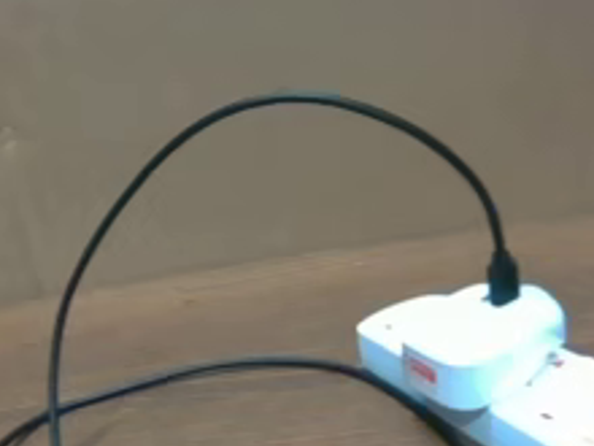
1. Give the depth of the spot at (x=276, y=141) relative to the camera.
Approx. 62cm
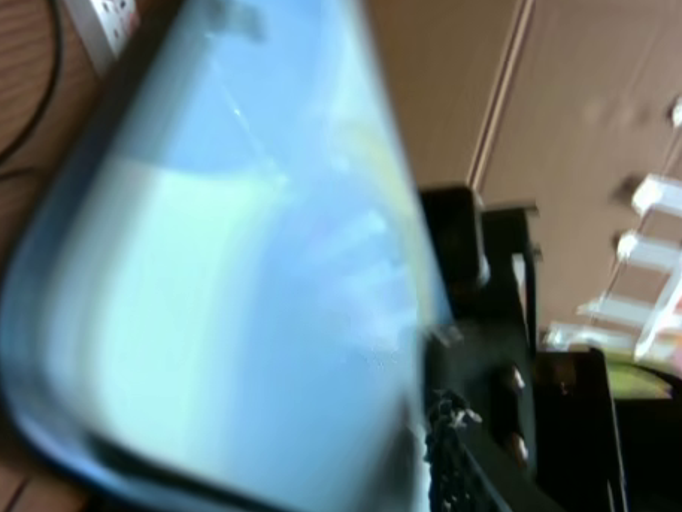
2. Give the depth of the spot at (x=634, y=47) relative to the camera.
Approx. 76cm
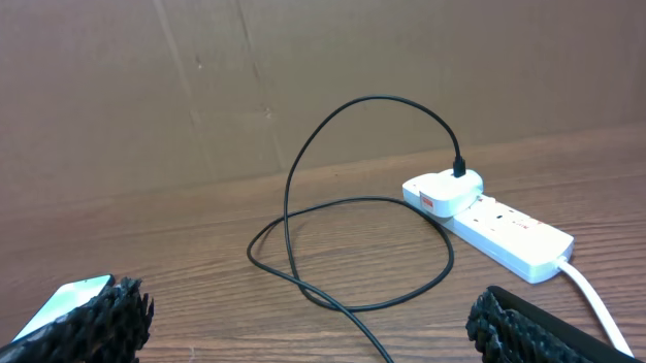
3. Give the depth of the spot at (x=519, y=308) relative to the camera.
Approx. 8cm
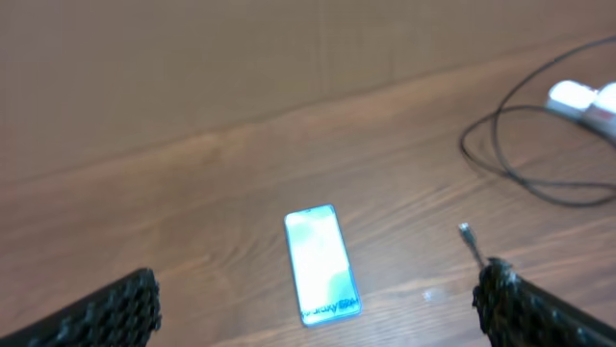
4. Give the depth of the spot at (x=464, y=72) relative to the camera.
Approx. 64cm
